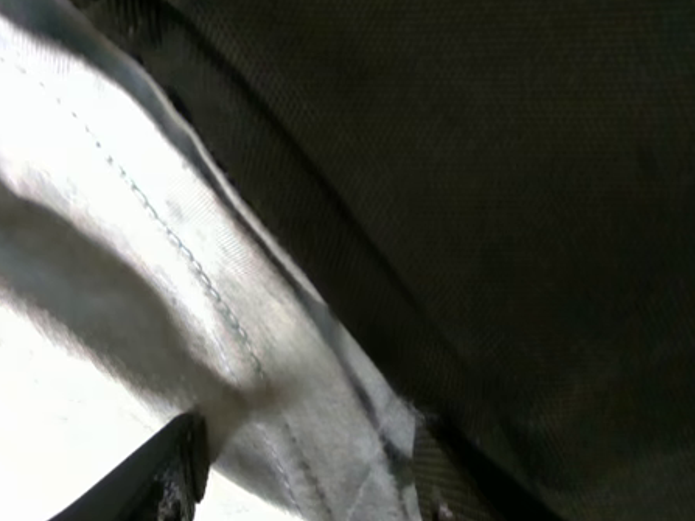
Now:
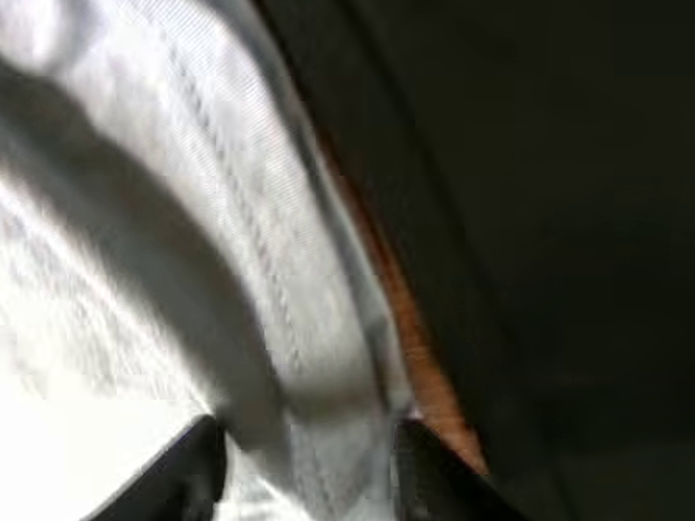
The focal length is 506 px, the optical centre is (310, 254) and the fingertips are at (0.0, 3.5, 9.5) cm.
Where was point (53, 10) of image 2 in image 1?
out of view
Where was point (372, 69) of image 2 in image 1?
[252, 107]
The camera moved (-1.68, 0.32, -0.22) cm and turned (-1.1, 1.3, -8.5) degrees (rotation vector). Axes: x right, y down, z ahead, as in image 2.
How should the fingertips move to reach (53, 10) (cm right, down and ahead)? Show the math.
Same point in image 1: out of view, so can't triangulate
Depth by eye ~ 9.1 cm
Right of the camera = (x - centre x) * depth / focal length = (53 - 310) * 9.1 / 506 = -4.6 cm
Down from the camera = (y - centre y) * depth / focal length = (10 - 254) * 9.1 / 506 = -4.4 cm
Offset = (right, down, depth) - fingertips = (-4.6, -4.4, 9.1) - (0.0, 3.5, 9.5) = (-4.6, -7.9, -0.4) cm
Between the fingers? no
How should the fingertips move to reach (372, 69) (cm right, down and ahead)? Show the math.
Same point in image 1: (252, 107)
Lens distortion: small
Without the rotation = (252, 107) rotated by (1.1, -1.3, 8.5) degrees = (263, 88)
Parallax in x = 263 - 372 = -109 px
Pixels from centre = 263 - 310 = -47 px
Depth = (focal length * move right - pixels from centre * move ahead) / parallax = (506 * (-1.68) - (-47) * (-0.22)) / (-109) = (-850.08 - 10.34) / (-109) = -860.42 / (-109) = 7.9 cm
Right of the camera = (x - centre x) * depth / focal length = (372 - 310) * 7.9 / 506 = 1.0 cm
Down from the camera = (y - centre y) * depth / focal length = (69 - 254) * 7.9 / 506 = -2.9 cm
Offset = (right, down, depth) - fingertips = (1.0, -2.9, 7.9) - (0.0, 3.5, 9.5) = (1.0, -6.4, -1.6) cm
Between the fingers? no
